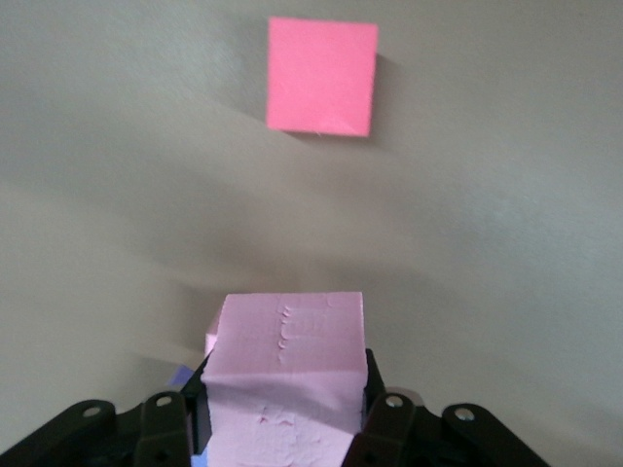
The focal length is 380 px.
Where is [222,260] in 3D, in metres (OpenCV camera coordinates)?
(-0.075, 0.018, 0.305)

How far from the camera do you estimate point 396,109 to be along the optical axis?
0.27m

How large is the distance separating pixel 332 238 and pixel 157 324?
169 millimetres

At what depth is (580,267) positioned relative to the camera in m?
0.30

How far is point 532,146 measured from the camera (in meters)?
0.28

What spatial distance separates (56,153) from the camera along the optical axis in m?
0.28

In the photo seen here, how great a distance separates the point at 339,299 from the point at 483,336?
212mm

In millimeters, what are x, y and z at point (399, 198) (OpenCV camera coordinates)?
(65, -30, 291)

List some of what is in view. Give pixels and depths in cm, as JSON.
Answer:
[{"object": "pink cube", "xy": [287, 375], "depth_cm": 13.2}]

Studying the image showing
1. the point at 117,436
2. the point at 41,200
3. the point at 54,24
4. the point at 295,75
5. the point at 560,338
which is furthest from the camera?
the point at 560,338

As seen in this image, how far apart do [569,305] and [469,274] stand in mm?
92

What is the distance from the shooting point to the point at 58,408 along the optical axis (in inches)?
13.88

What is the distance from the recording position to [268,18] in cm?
25.7

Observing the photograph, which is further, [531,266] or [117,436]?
[531,266]

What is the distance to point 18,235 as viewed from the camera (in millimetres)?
303

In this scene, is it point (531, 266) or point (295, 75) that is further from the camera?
point (531, 266)

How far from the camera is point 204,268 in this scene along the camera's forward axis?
308mm
